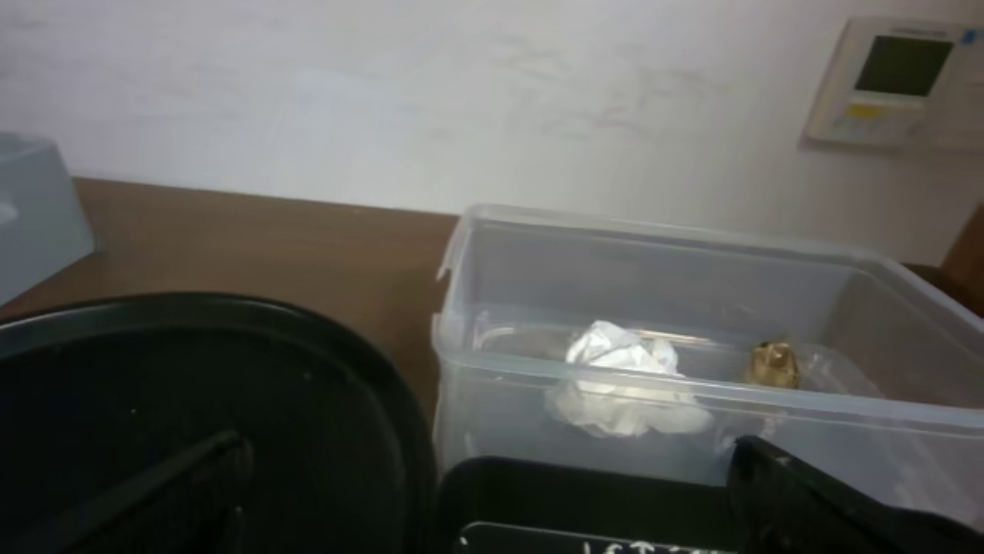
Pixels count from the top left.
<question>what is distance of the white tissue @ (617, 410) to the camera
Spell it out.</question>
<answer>two hundred thirty-one millimetres</answer>
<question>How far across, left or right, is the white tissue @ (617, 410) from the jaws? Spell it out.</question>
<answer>fifty-nine millimetres to the right</answer>
